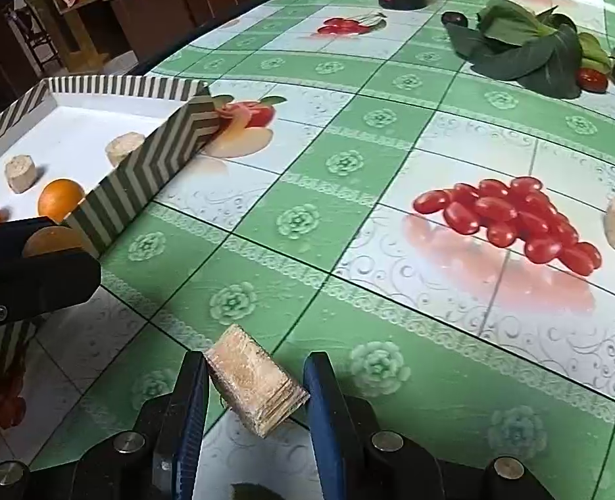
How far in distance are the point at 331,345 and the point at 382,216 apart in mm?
70

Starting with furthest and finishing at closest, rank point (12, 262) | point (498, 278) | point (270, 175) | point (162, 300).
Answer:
point (270, 175), point (162, 300), point (498, 278), point (12, 262)

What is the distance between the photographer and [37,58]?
10.413 feet

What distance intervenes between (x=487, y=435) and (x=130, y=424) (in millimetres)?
133

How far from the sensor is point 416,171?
20.8cm

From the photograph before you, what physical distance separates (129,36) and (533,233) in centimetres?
176.2

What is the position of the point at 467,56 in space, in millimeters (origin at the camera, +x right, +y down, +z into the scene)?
(132, -152, 280)

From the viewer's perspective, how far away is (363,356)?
148 mm

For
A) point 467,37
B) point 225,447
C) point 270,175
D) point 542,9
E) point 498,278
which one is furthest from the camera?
point 542,9

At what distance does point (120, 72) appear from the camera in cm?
162.9

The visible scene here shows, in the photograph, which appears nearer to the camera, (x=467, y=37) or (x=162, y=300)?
(x=162, y=300)

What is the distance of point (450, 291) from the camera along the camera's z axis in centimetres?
15.9

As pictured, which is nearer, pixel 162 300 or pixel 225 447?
pixel 225 447

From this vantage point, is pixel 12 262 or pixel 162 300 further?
pixel 162 300

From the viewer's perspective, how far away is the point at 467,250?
6.69 inches

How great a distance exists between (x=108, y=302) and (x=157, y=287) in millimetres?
28

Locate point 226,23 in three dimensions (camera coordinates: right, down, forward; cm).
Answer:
(-9.1, -28.3, 44.2)

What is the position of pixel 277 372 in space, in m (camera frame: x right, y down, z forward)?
(-0.007, 0.033, 0.105)

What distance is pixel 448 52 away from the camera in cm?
29.9

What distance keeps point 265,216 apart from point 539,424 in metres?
0.16

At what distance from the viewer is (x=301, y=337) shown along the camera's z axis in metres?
0.16

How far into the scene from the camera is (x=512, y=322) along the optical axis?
0.475 feet

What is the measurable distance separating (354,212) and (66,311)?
0.16 meters
